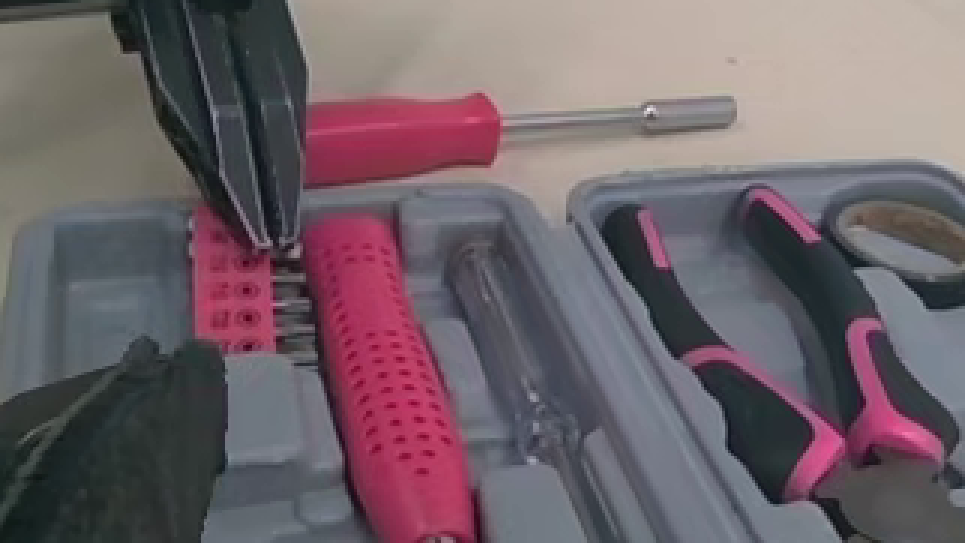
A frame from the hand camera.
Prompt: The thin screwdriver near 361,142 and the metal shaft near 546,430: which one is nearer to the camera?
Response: The metal shaft is closer.

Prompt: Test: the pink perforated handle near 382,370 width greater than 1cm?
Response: yes

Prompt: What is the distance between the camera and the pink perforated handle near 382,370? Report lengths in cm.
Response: 23.5cm, roughly.

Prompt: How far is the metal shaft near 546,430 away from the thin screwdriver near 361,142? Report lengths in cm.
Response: 11.6cm or so.

